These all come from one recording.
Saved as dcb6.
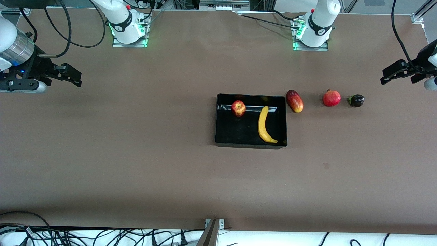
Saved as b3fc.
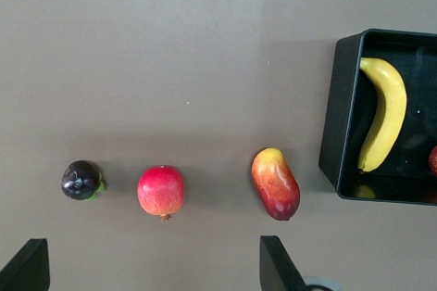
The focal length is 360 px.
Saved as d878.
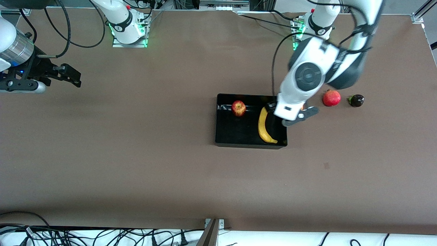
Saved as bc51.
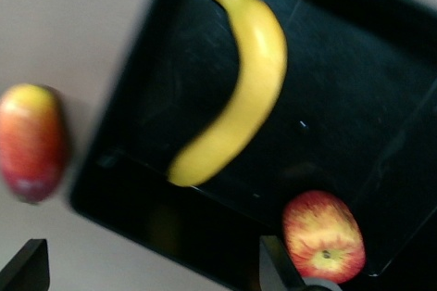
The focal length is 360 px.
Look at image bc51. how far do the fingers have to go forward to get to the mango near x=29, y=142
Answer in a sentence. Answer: That'd be 169 millimeters.
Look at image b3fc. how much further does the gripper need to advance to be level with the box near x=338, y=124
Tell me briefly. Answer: 366 millimeters more.
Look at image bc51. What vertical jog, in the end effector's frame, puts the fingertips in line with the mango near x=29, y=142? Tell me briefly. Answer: About 17 millimeters up.
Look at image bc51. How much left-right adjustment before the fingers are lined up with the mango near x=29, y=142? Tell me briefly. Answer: Roughly 128 millimeters left for the mango near x=29, y=142.
